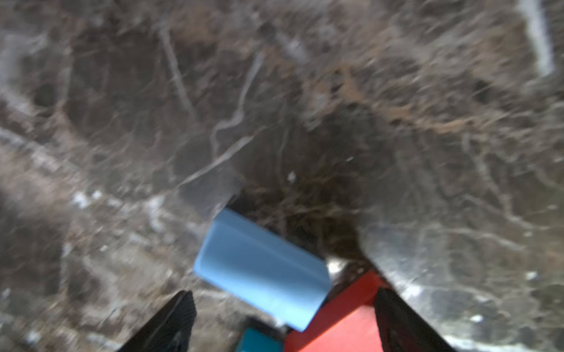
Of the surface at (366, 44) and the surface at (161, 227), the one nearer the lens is the surface at (366, 44).
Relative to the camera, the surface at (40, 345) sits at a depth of 14.4cm.
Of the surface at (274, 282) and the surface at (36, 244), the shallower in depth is the surface at (274, 282).
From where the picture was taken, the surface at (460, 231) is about 10.2cm away.
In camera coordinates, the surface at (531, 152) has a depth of 9.2cm.
